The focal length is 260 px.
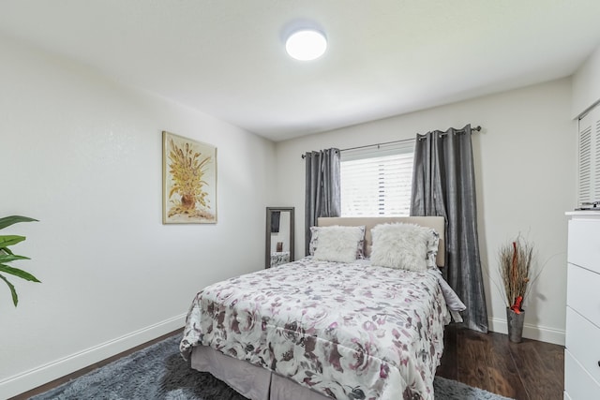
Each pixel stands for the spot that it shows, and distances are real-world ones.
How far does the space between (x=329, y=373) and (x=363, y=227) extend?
2.00 m

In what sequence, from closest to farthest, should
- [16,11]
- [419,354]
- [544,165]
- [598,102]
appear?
1. [419,354]
2. [16,11]
3. [598,102]
4. [544,165]

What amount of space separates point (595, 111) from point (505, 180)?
0.79 m

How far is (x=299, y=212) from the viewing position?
13.0ft

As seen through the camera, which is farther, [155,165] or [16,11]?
[155,165]

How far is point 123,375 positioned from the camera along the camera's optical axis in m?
1.88

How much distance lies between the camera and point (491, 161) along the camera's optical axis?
264cm

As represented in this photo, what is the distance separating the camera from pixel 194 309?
1.87 metres

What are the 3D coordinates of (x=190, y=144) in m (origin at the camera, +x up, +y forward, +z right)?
(0.62, 2.93, -1.23)

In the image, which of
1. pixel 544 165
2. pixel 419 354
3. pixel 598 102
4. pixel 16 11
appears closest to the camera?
pixel 419 354

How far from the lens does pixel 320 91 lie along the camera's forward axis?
255cm

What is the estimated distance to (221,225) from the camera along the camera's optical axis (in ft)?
10.8

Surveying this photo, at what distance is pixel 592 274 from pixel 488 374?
3.89 feet

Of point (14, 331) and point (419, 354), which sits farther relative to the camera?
point (14, 331)

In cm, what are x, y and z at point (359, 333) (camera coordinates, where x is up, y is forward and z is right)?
(-63, 123, 28)

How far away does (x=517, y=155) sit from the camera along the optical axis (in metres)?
2.54

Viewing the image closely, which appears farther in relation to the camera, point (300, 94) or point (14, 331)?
point (300, 94)

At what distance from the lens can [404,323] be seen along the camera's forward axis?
4.33 feet

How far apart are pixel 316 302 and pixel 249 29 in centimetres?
179

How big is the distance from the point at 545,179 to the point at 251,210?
3287 mm

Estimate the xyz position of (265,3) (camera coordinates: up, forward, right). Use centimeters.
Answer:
(113, 149, -20)

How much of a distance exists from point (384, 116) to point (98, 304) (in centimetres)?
349

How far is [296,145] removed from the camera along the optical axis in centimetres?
407
